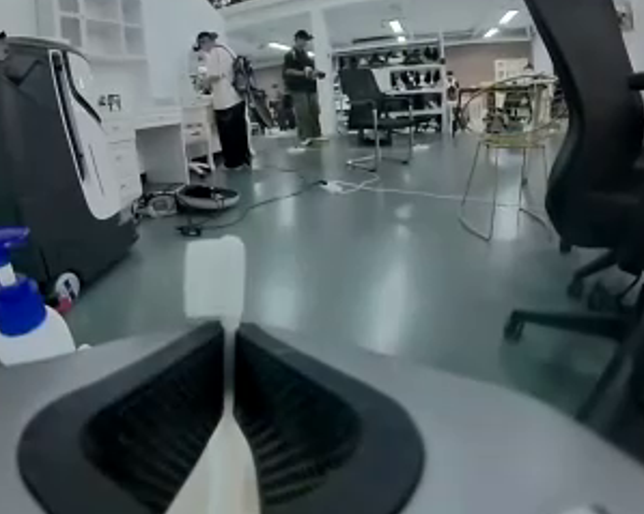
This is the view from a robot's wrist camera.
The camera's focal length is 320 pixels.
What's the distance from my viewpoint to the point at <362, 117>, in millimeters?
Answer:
Roughly 2757 millimeters.
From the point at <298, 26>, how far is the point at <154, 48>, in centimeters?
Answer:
Roughly 356.1 centimeters.
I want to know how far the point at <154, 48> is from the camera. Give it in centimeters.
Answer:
Roughly 243.0 centimeters.
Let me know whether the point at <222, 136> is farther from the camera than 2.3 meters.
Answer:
Yes.
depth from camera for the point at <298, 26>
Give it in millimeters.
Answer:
Roughly 4955 millimeters.
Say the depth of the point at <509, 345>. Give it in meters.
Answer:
Roughly 0.943 meters.
